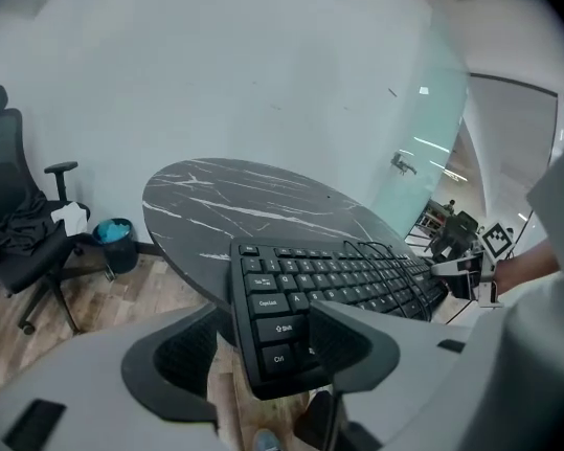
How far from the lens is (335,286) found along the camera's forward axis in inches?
5.12

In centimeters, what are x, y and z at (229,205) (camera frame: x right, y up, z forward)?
(-9.7, 3.8, 28.4)

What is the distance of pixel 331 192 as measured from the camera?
715 mm

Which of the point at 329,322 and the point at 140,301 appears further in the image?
the point at 140,301

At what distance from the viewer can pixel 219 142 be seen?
25.74 inches

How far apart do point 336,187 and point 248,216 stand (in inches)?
32.51

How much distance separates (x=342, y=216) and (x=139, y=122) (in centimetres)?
92.6

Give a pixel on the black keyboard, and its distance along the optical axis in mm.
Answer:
(339, 277), 138 mm

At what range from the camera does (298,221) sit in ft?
1.064

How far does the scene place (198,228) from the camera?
198 millimetres

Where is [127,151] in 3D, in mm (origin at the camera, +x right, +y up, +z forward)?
(-732, 369, 513)

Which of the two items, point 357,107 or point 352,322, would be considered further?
point 357,107

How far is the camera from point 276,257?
0.439 ft

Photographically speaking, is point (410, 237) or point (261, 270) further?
point (410, 237)

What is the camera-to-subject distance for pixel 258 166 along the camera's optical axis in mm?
681

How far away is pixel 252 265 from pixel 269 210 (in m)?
0.210

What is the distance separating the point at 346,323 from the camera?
0.207ft

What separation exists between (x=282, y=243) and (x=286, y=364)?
3.94 inches
